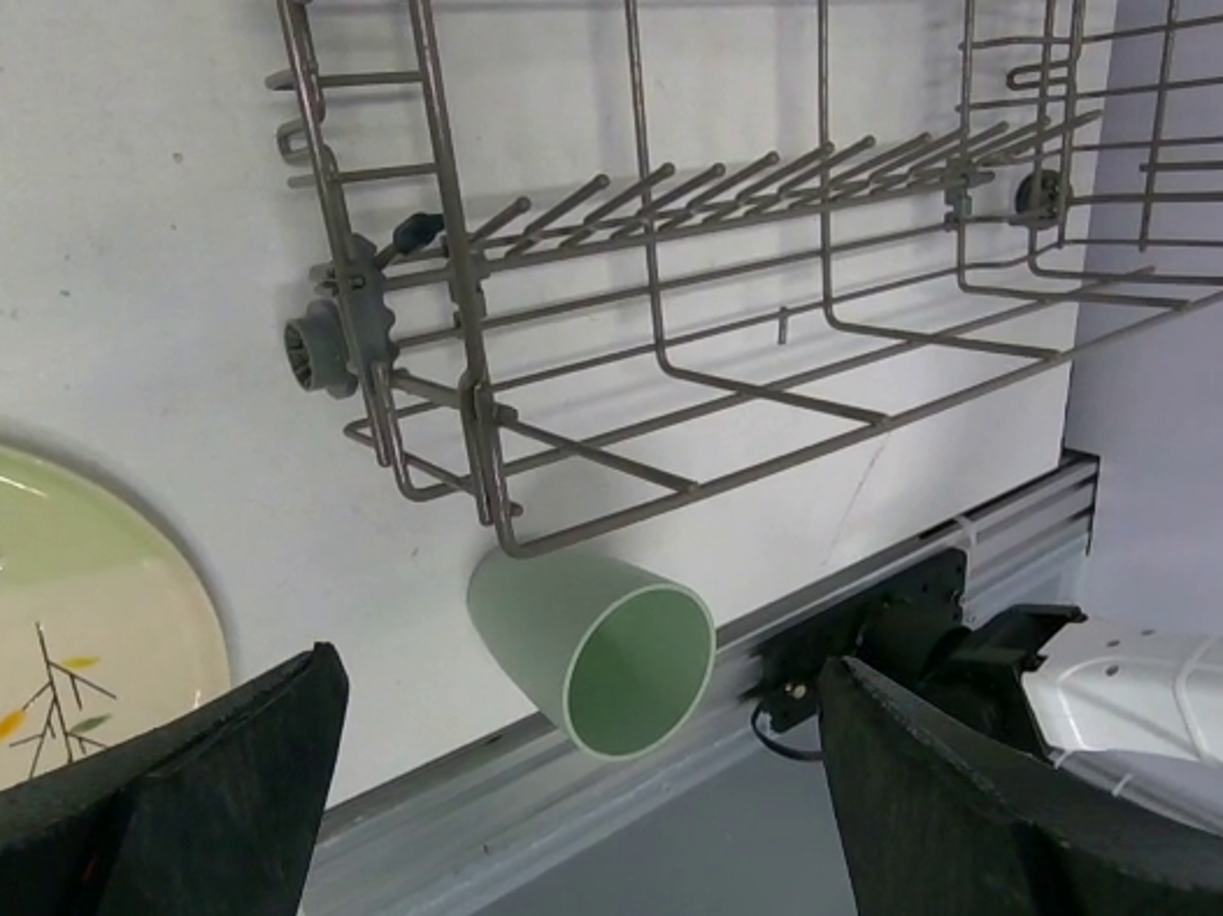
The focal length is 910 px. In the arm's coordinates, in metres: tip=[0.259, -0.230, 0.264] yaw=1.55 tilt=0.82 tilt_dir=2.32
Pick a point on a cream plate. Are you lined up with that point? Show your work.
Cream plate: at (47, 628)
Where the gripper would land if lowered vertically: (194, 429)
Error right in the picture ≈ -0.060 m
Error up in the picture ≈ -0.065 m
Picture right, in the arm's axes = (cos(yaw), sin(yaw)) = (cos(1.55), sin(1.55)) = (0.021, 1.000)
Picture up, in the arm's axes = (-sin(yaw), cos(yaw)) = (-1.000, 0.021)
Move = error right · picture right + error up · picture up = -0.060 · (0.021, 1.000) + (-0.065) · (-1.000, 0.021) = (0.064, -0.061) m
Goal = tip + move = (0.259, -0.230) + (0.064, -0.061) = (0.323, -0.291) m
Distance to move = √(0.064² + (-0.061)²) = 0.088 m
Lined up (within 0.02 m)? 0.088 ≥ 0.02, so no
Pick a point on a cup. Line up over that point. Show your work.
Cup: at (647, 628)
Where the gripper would land if lowered vertically: (194, 429)
Error right in the picture ≈ 0.162 m
Error up in the picture ≈ -0.099 m
Picture right, in the arm's axes = (cos(yaw), sin(yaw)) = (cos(1.55), sin(1.55)) = (0.021, 1.000)
Picture up, in the arm's axes = (-sin(yaw), cos(yaw)) = (-1.000, 0.021)
Move = error right · picture right + error up · picture up = 0.162 · (0.021, 1.000) + (-0.099) · (-1.000, 0.021) = (0.102, 0.160) m
Goal = tip + move = (0.259, -0.230) + (0.102, 0.160) = (0.361, -0.070) m
Distance to move = √(0.102² + 0.160²) = 0.190 m
Lined up before moving (within 0.02 m)? 0.190 ≥ 0.02, so no
